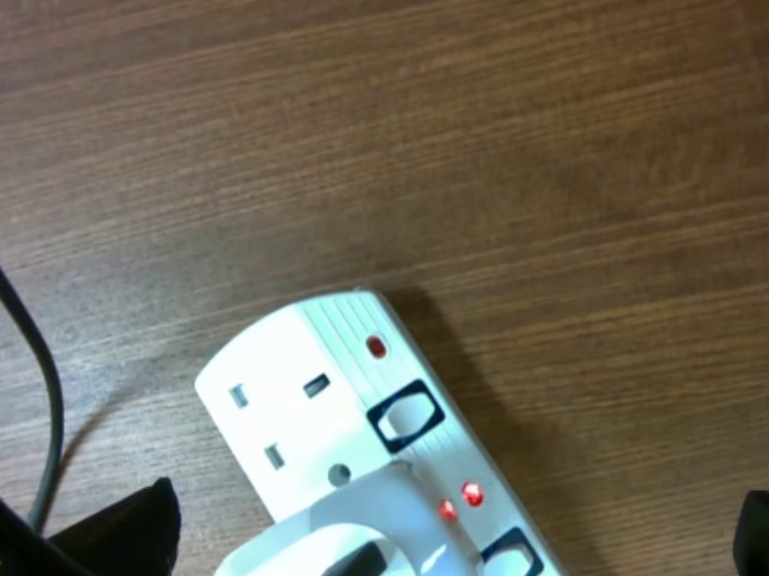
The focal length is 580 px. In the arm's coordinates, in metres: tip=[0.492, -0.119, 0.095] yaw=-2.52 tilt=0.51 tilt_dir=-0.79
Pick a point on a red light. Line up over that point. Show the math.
Red light: pixel (473, 494)
Going straight down, the gripper lands at: (482, 439)
Gap right in the image ≈ -0.003 m
Gap up in the image ≈ -0.016 m
Image right, in the arm's axes = (cos(yaw), sin(yaw)) = (cos(-2.52), sin(-2.52)) = (-0.813, -0.582)
Image up, in the arm's axes = (-sin(yaw), cos(yaw)) = (0.582, -0.813)
Move = gap right · image right + gap up · image up = -0.003 · (-0.813, -0.582) + (-0.016) · (0.582, -0.813) = (-0.007, 0.015) m
Target = tip + move = (0.492, -0.119) + (-0.007, 0.015) = (0.485, -0.104) m
Length of the move = √((-0.007)² + 0.015²) = 0.017 m
Lined up to begin with (within 0.02 m)? 0.017 < 0.02, so yes
